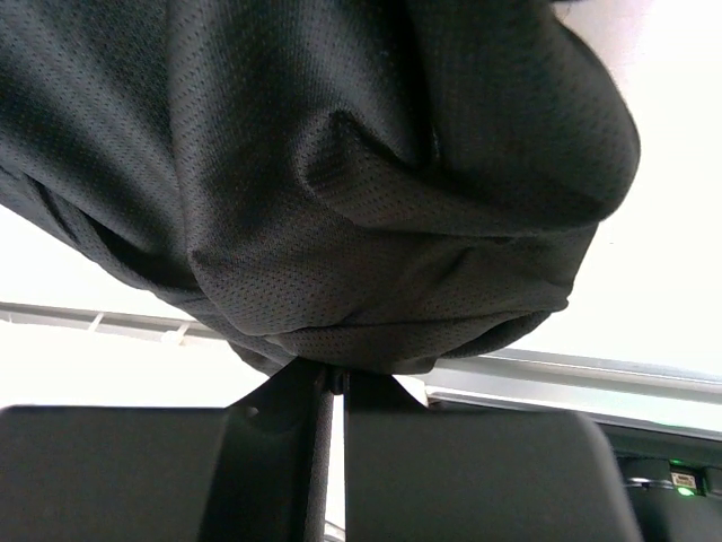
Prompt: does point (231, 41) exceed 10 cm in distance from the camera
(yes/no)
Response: No.

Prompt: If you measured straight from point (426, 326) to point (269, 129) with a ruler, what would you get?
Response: That's roughly 5.3 cm.

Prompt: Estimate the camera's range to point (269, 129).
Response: Its depth is about 7.5 cm.

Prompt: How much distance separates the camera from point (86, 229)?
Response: Roughly 10.8 cm from the viewpoint.

